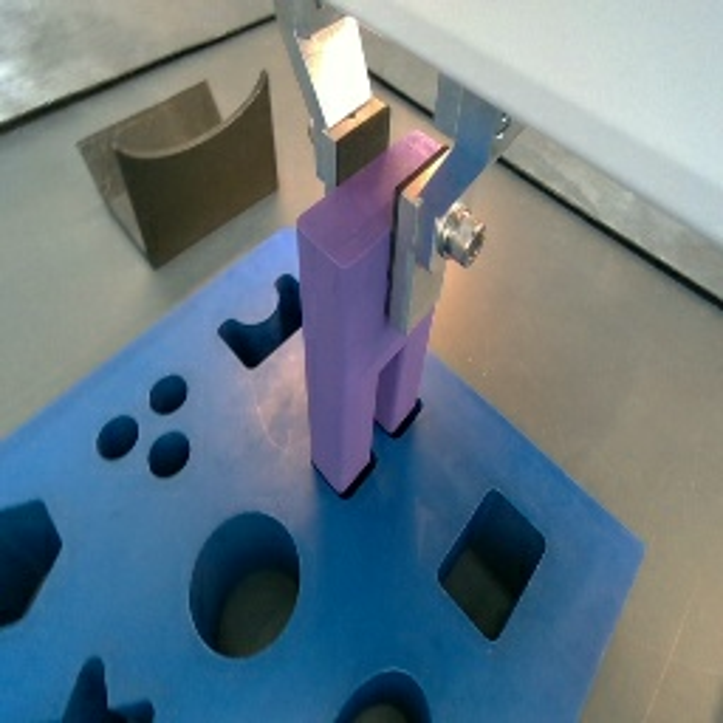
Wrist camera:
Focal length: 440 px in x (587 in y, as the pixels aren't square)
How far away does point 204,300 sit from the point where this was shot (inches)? About 9.8 in.
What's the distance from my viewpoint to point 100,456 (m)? Its depth is about 0.199 m.
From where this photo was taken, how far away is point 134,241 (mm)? It's 350 mm away.
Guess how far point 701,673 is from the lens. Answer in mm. That's 206 mm.
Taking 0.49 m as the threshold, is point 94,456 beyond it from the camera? no
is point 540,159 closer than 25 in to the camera yes
